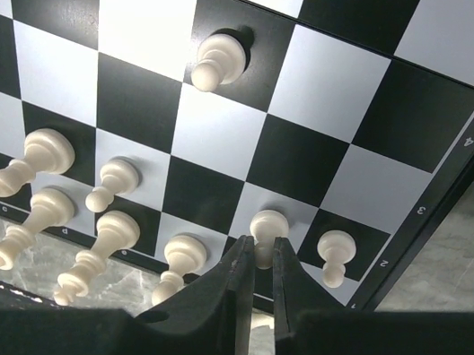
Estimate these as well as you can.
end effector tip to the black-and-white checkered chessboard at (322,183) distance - 33 mm
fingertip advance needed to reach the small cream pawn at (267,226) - 10 mm
